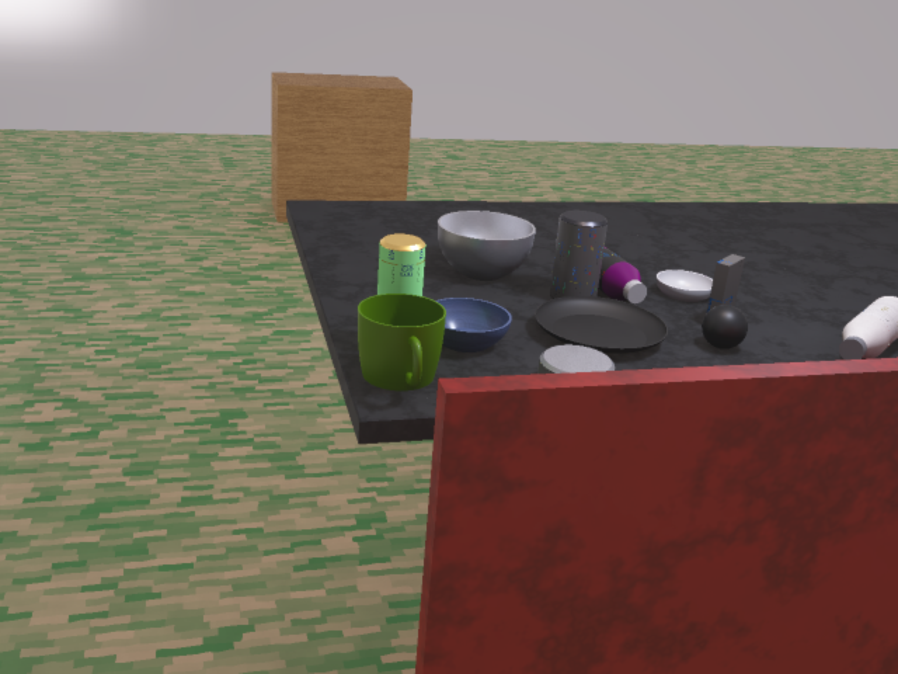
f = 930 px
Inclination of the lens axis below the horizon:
24°
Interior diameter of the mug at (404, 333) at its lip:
0.093 m
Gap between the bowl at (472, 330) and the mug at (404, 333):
0.028 m
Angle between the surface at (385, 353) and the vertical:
5°
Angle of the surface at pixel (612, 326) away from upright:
90°
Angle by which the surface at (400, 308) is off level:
88°
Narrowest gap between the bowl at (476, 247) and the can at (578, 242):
0.045 m
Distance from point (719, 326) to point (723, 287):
0.086 m
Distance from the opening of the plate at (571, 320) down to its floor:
0.017 m
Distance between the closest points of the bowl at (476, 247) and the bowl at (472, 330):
0.132 m
